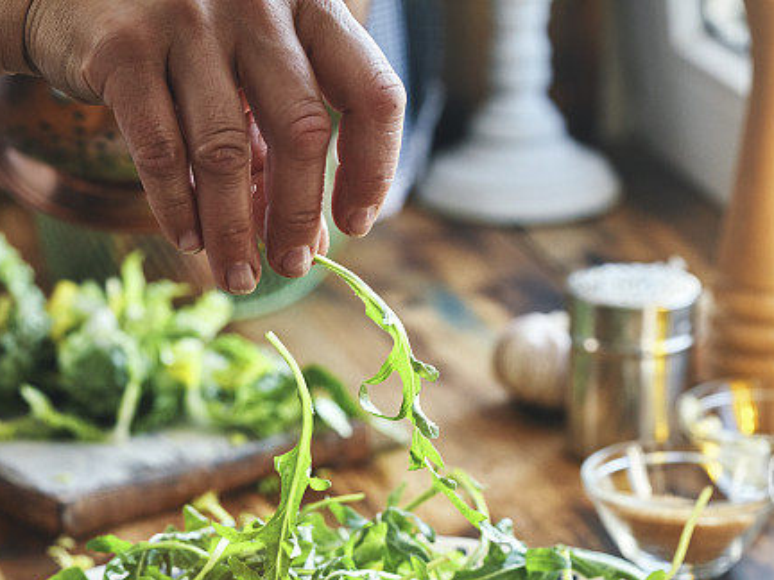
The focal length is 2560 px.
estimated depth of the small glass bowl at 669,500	46.7 in
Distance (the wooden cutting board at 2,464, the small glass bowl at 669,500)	12.6 in
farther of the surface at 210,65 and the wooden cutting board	the wooden cutting board
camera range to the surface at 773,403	49.7 in
